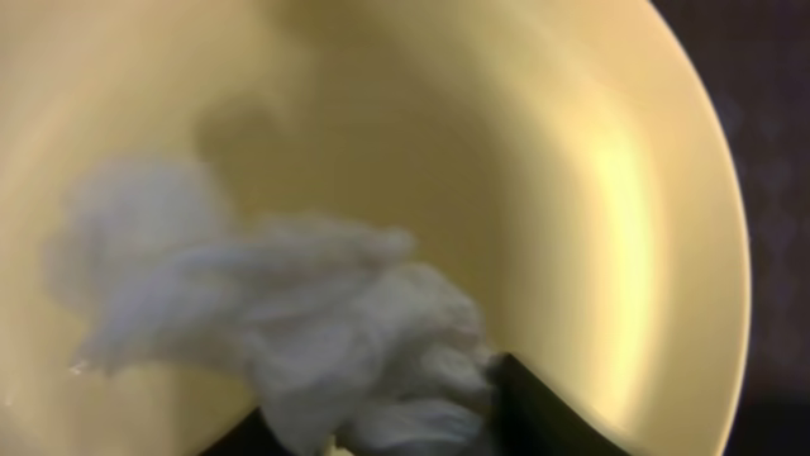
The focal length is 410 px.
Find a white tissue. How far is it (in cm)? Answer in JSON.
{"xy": [294, 305], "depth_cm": 8.3}
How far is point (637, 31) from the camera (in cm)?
9.7
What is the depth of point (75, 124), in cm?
8.7
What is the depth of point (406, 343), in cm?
7.9
